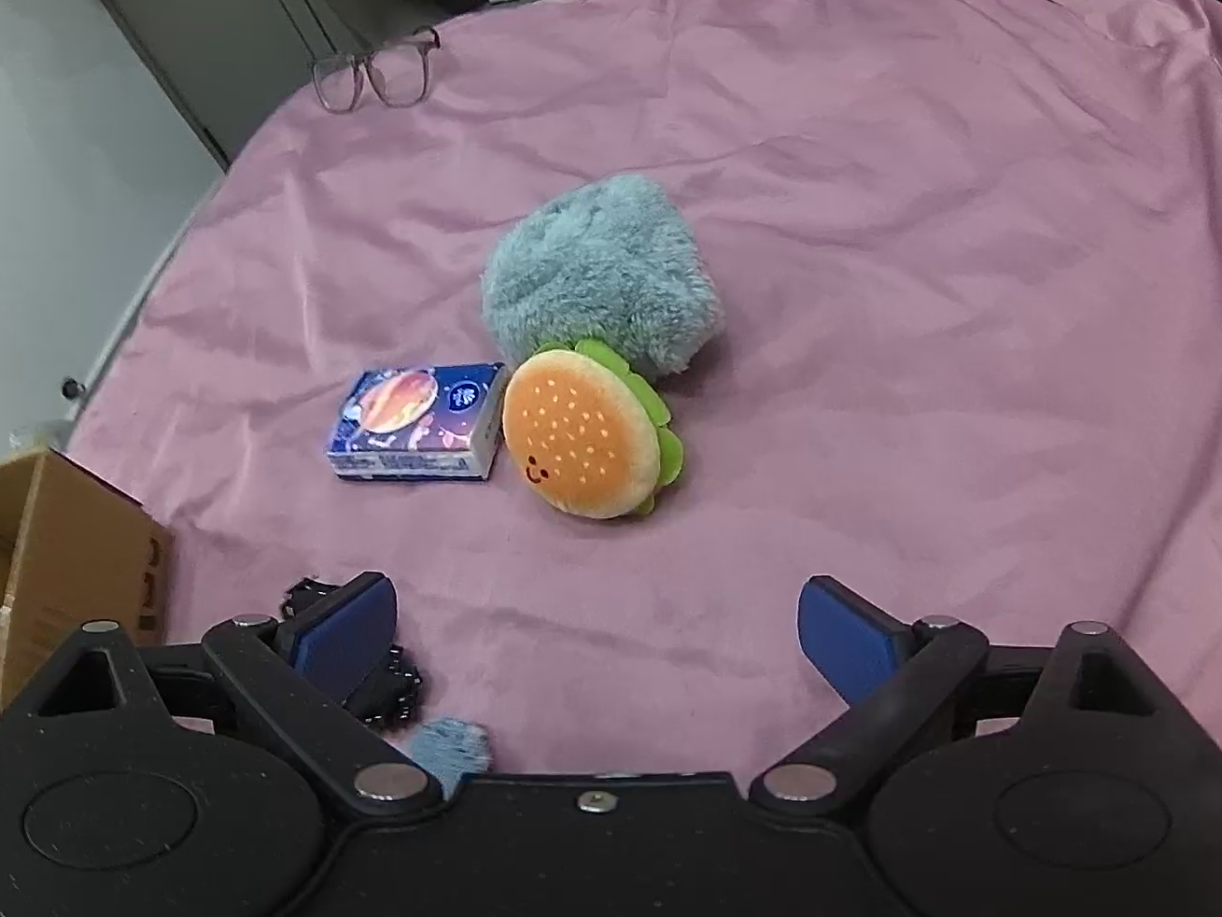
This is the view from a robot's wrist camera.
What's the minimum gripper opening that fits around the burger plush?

approximately 2.4in

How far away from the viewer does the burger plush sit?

approximately 8.5in

